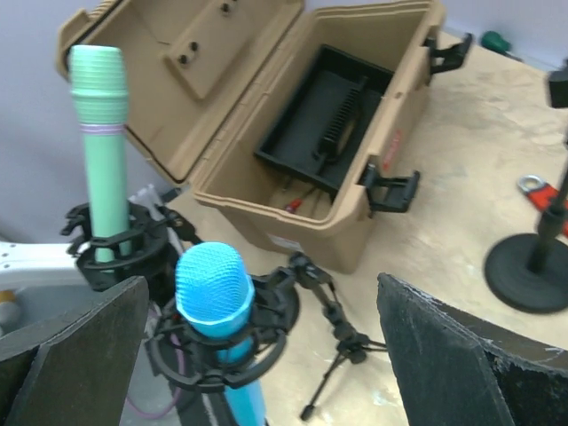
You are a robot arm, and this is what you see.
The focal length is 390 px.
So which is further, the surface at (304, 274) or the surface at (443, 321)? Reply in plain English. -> The surface at (304, 274) sits farther back.
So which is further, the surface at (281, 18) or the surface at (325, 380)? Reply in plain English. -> The surface at (281, 18) sits farther back.
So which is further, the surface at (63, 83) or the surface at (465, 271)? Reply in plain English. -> The surface at (63, 83) sits farther back.
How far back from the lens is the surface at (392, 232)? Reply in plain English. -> Roughly 61.1 cm from the viewpoint.
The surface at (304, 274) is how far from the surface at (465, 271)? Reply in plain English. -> Roughly 32.4 cm in a straight line.
